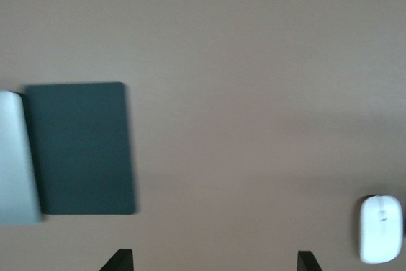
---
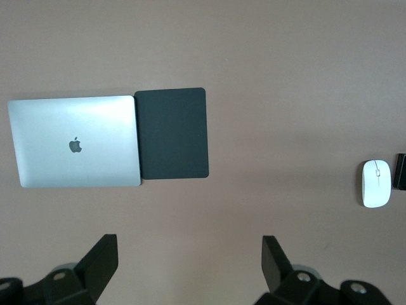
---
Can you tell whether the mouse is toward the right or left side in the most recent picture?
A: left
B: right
B
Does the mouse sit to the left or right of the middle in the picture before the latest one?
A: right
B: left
A
